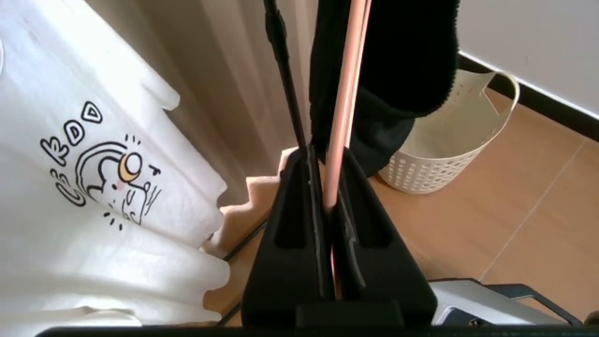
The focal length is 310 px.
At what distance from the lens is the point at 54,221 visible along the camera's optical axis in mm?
344

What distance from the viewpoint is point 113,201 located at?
1.597ft

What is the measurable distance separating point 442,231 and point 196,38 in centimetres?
97.2

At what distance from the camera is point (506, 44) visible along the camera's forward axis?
1172mm

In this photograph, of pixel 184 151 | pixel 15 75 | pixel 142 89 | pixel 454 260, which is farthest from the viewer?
pixel 454 260

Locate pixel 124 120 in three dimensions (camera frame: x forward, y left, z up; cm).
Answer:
(49.7, 29.0, 7.5)

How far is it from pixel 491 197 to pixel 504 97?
1.232ft

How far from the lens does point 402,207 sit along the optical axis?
3.720 ft

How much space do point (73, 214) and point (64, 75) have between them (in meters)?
0.184

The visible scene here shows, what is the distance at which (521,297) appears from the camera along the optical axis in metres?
0.720

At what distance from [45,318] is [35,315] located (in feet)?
0.033

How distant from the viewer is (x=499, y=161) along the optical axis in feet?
3.799

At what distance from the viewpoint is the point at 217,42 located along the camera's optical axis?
2.221 ft

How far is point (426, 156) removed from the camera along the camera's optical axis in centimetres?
116.2

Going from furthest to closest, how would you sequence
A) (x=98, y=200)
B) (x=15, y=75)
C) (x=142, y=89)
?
1. (x=142, y=89)
2. (x=98, y=200)
3. (x=15, y=75)

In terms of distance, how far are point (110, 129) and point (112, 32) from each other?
157 mm

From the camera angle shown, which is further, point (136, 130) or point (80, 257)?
point (136, 130)

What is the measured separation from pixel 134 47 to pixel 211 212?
431 mm

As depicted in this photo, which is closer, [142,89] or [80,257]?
[80,257]

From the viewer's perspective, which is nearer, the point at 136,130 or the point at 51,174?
the point at 51,174

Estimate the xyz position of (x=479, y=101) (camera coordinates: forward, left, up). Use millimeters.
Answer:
(1007, -592, 212)

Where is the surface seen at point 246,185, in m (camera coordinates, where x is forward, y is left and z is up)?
(1.229, 0.216, -0.080)

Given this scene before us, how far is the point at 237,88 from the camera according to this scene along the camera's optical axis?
0.804 m
